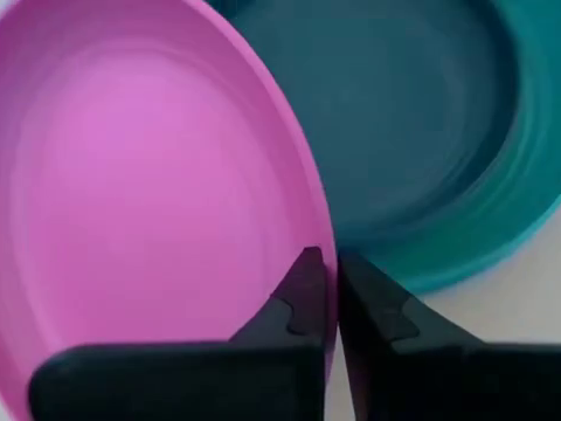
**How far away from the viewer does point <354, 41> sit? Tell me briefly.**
Depth: 236 millimeters.

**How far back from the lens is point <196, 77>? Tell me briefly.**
About 129 millimeters.

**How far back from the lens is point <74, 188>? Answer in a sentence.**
I'd estimate 161 millimeters.

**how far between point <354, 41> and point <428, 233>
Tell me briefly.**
Roughly 131 millimeters.

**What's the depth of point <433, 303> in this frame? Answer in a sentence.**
The camera is 206 millimeters from point <433, 303>.

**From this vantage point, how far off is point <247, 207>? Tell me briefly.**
Depth: 124 millimeters.

